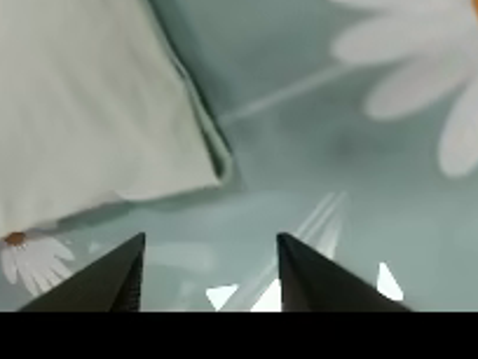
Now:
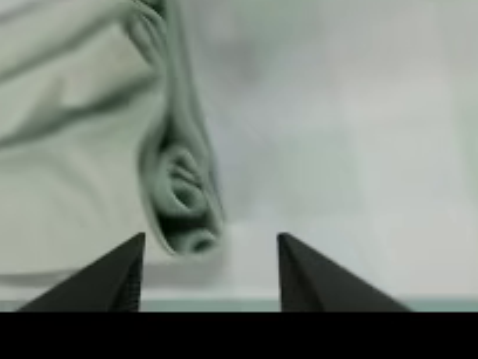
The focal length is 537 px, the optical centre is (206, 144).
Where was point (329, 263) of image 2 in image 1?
on the gripper
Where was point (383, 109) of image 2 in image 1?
out of view
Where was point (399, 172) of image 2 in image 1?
out of view
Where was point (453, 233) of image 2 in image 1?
out of view
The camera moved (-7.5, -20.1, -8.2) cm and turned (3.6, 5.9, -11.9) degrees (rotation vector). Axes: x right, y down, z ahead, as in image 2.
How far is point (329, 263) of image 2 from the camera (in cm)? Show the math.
Same point in image 1: it moves with the camera, so can't triangulate
Estimated depth: about 16.4 cm
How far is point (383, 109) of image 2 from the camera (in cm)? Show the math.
Same point in image 1: out of view, so can't triangulate
Estimated depth: about 21.4 cm
